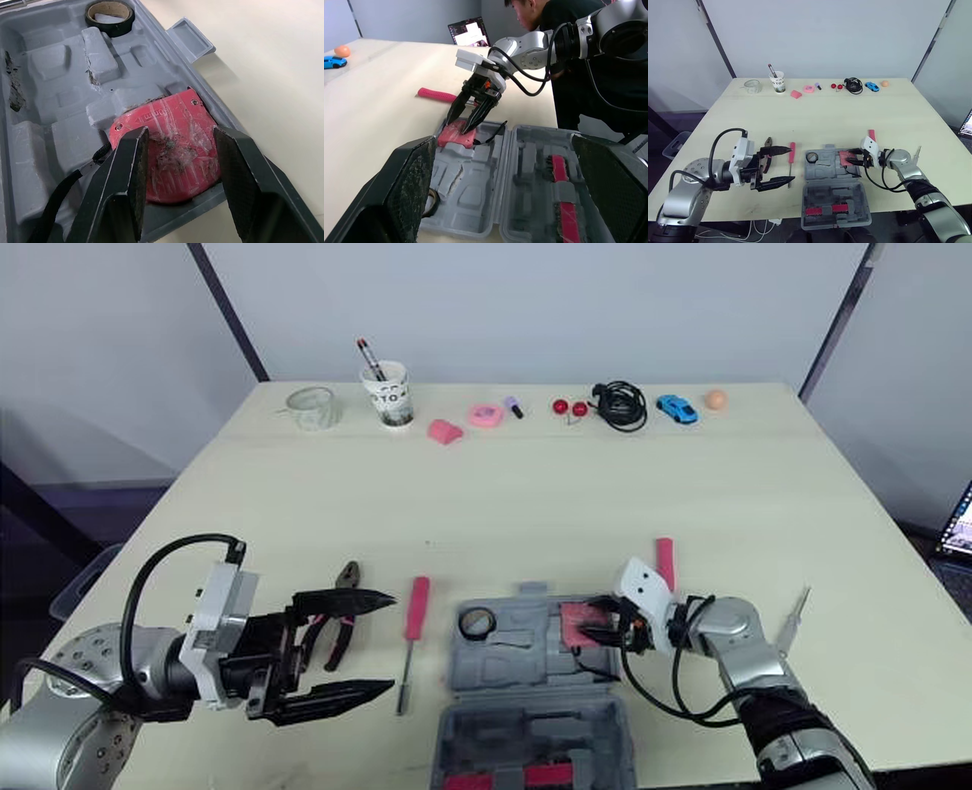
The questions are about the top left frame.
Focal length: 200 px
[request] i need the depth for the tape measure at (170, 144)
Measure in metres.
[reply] 0.103 m
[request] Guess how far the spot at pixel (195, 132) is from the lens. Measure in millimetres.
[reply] 106 mm
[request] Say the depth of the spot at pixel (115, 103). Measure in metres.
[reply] 0.124 m
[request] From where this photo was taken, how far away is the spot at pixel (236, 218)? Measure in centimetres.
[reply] 8.2 cm
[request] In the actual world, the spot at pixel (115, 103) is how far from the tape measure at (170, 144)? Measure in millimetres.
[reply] 46 mm
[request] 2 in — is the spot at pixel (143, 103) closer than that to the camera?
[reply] no
